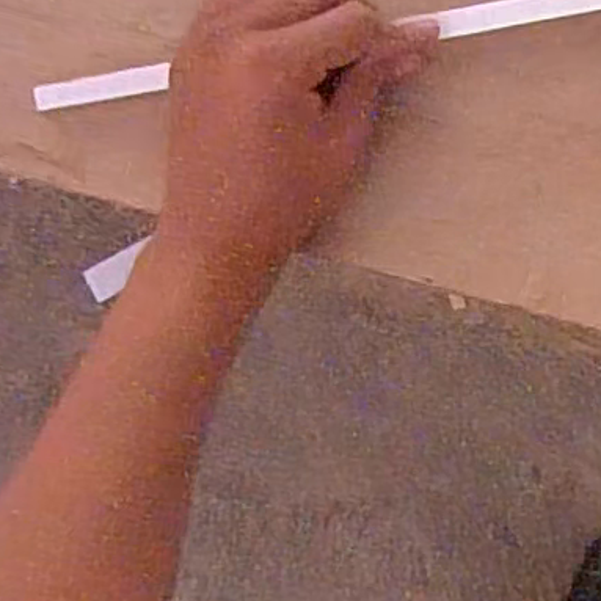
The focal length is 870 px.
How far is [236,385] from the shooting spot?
111.0 cm

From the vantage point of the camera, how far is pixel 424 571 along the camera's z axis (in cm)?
107.4

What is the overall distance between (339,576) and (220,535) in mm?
160

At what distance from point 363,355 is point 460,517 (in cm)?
23.7

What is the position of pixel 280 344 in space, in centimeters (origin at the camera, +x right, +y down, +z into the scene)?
(-2.3, 5.7, 111.7)

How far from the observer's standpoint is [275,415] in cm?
112.2

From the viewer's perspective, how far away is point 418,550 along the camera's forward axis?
1080 millimetres

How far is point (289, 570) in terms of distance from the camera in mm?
1109

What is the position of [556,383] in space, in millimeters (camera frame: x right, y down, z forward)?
(315, 103, 1046)

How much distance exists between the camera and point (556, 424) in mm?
1042

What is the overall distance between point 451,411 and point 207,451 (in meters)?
0.313

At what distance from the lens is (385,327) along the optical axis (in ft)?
3.664

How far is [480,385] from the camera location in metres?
1.078

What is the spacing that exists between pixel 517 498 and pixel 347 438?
225 millimetres

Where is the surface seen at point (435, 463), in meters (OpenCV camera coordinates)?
(0.172, 0.207, 1.086)

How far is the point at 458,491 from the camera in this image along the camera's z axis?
1075 millimetres

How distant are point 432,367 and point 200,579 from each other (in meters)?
0.396

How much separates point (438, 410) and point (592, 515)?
0.225m
